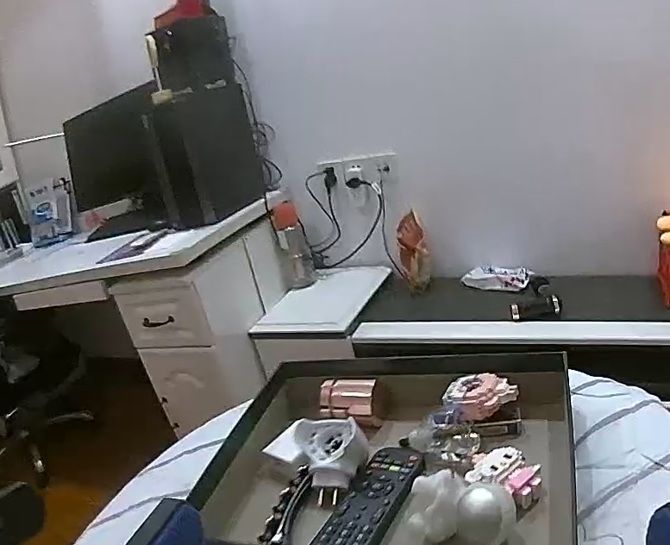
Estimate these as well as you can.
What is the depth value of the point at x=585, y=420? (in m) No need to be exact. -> Approx. 0.41 metres.
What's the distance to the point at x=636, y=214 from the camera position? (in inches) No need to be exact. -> Approx. 51 inches.
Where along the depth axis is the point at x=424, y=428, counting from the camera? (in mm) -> Approx. 430 millimetres.
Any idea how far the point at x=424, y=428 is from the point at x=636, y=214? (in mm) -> Approx. 1181 millimetres.
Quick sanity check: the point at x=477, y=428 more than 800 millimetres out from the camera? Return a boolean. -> False
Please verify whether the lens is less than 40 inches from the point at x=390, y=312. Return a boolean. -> False
